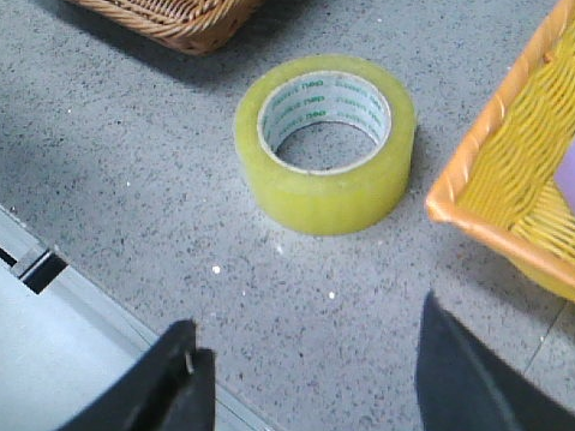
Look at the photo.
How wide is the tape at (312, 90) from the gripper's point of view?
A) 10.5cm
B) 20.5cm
A) 10.5cm
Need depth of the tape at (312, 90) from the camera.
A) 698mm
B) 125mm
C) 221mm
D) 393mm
D) 393mm
